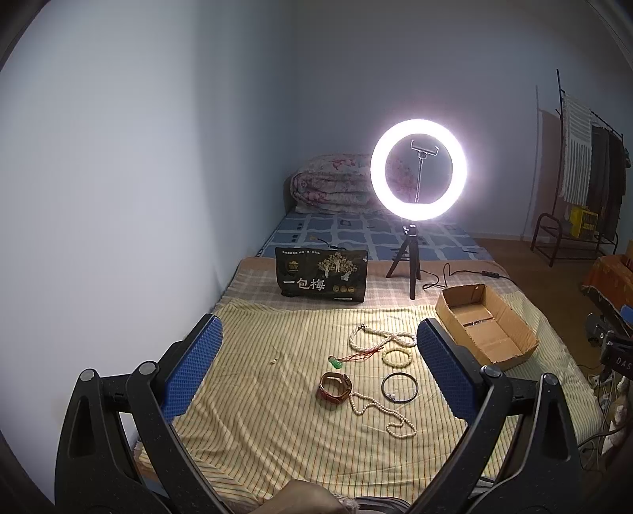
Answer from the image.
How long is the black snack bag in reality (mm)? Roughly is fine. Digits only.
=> 236
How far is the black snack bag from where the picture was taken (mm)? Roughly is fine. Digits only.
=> 626
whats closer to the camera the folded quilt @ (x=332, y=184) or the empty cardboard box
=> empty cardboard box
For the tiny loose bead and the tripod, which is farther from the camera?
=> tripod
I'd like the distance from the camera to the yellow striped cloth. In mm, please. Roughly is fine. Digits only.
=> 376
